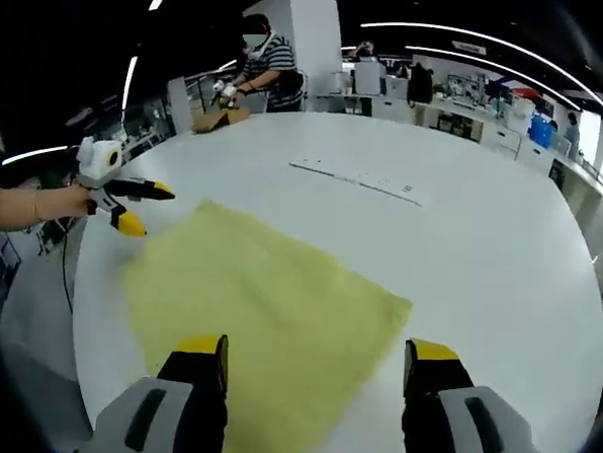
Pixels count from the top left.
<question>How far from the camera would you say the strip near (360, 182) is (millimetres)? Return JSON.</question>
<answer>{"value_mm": 365}</answer>
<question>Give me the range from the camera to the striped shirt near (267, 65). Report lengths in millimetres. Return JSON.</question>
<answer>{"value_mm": 1219}</answer>
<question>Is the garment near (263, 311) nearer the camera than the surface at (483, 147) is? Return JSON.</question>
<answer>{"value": true}</answer>
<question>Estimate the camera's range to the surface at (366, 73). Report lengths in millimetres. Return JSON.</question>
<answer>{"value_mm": 1771}</answer>
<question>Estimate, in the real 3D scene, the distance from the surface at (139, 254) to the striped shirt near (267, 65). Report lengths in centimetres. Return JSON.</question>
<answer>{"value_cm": 152.5}</answer>
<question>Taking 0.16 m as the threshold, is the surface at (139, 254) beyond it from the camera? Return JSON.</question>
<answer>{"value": true}</answer>
